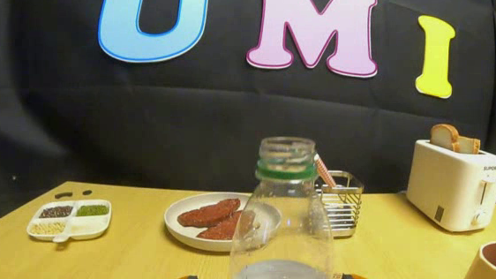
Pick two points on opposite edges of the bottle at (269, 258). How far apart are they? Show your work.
Physical size ≈ 5.3 cm
Endpoints: (230, 257), (331, 261)
Size in pixels = √((331 - 230)² + (261 - 257)²) = 101 px
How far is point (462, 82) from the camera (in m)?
0.806
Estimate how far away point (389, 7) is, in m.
0.691
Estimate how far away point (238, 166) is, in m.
0.702
